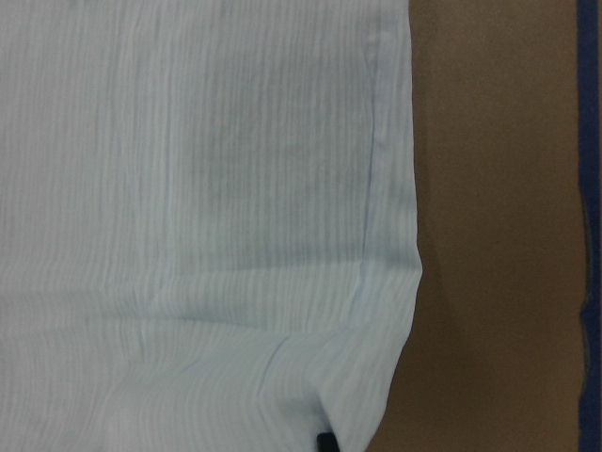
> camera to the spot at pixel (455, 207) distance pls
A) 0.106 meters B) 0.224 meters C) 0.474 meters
B) 0.224 meters
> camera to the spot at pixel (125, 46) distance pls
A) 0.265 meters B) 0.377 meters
A) 0.265 meters
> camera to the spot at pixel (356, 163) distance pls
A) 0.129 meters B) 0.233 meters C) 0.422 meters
B) 0.233 meters
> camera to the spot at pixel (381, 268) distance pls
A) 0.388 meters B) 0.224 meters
B) 0.224 meters
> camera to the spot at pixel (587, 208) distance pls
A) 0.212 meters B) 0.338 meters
A) 0.212 meters
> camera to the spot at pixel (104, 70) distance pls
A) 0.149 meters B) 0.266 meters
B) 0.266 meters
